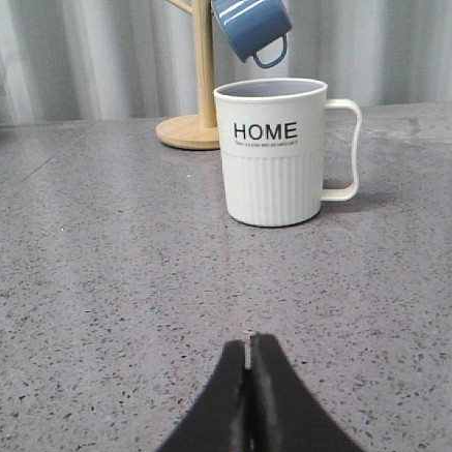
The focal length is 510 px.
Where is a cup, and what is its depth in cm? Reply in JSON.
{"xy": [271, 155], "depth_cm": 36.1}
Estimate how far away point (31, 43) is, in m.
0.746
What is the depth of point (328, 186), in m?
0.463
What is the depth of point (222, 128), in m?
0.374
